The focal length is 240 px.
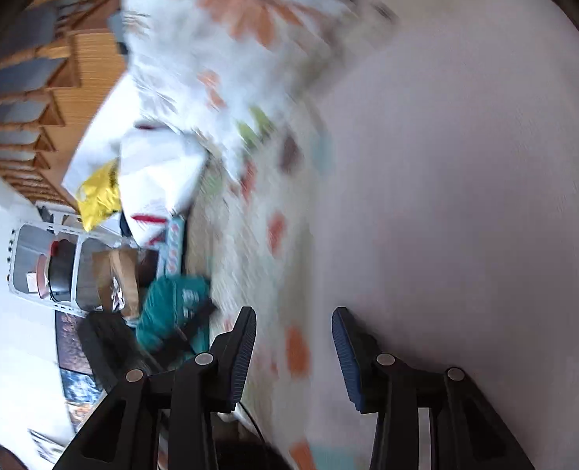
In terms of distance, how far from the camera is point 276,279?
0.983 ft

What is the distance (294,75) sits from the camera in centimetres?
29.6

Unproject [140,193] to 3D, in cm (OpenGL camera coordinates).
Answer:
(-50.2, 14.6, -69.6)

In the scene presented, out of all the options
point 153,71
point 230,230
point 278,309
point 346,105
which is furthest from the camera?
point 230,230

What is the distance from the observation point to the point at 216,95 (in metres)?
0.340

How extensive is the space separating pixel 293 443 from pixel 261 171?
0.406 meters

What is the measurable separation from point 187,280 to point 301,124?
23.49 inches

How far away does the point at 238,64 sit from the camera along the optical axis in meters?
0.282

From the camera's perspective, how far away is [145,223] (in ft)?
2.436

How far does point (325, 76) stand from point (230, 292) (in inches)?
15.99

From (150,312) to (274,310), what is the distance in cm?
69.1

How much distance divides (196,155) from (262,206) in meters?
0.453

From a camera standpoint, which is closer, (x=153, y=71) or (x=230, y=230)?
(x=153, y=71)

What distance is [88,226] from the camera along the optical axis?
2.447 feet

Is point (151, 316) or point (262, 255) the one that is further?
point (151, 316)

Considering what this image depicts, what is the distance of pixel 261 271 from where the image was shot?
0.353 metres

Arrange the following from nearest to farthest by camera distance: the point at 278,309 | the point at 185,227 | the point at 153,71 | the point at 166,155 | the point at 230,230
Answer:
the point at 278,309 < the point at 153,71 < the point at 230,230 < the point at 166,155 < the point at 185,227

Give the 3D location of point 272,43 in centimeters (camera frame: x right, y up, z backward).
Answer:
(-2.4, 26.5, -25.2)

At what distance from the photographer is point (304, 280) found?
23.8cm

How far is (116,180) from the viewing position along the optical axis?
71.5cm

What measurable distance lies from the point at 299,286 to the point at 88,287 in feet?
4.088

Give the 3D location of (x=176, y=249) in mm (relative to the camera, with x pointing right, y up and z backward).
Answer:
(-398, -48, -777)

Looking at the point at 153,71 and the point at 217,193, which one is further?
the point at 217,193
